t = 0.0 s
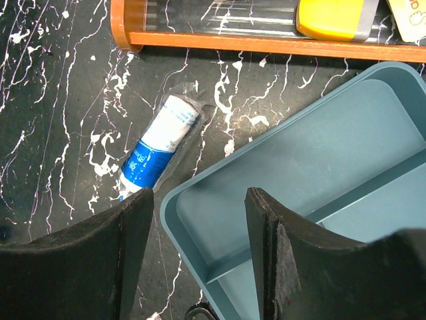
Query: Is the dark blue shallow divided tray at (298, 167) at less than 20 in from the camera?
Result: yes
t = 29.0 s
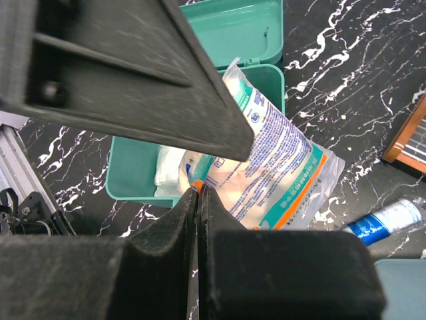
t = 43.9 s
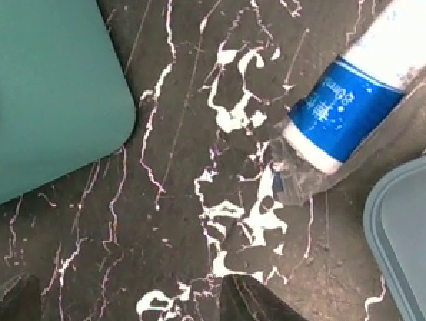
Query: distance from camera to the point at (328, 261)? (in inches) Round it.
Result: 11
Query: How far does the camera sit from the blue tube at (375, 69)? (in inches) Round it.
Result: 9
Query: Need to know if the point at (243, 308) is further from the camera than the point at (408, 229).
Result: no
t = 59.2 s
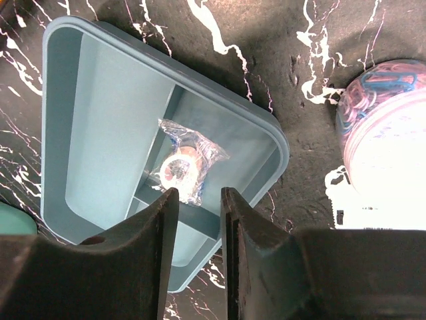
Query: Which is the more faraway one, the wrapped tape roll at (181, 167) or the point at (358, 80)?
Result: wrapped tape roll at (181, 167)
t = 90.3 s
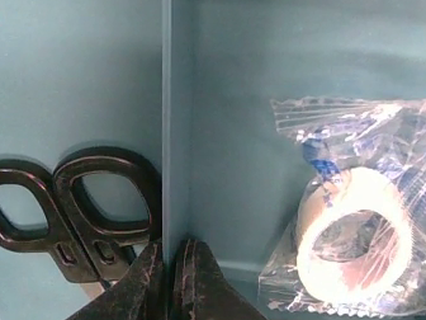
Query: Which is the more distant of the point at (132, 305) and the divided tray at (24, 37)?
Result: divided tray at (24, 37)
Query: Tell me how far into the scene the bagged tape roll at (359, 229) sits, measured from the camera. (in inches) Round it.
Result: 5
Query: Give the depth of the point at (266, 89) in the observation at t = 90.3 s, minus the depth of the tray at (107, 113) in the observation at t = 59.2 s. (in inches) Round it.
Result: -3
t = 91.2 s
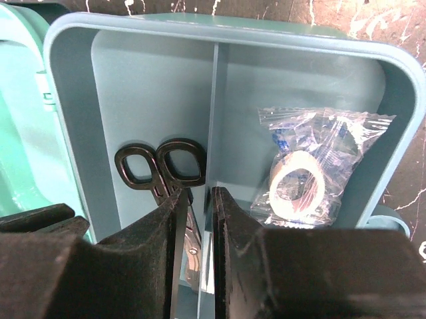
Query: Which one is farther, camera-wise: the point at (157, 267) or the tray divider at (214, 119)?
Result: tray divider at (214, 119)
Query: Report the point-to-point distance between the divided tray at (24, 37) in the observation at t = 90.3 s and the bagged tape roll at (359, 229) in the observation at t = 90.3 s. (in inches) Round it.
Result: 4
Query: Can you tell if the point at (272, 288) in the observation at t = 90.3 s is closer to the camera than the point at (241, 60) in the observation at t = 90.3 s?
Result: no
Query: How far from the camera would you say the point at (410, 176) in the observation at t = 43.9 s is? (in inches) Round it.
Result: 10
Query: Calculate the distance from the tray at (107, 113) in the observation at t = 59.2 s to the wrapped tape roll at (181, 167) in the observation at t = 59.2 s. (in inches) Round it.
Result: 3
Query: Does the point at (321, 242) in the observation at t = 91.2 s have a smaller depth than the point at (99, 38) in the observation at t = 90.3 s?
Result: yes
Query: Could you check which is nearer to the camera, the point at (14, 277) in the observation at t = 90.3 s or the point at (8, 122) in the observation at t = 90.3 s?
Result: point at (8, 122) in the observation at t = 90.3 s
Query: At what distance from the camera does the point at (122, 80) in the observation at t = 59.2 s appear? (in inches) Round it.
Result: 7
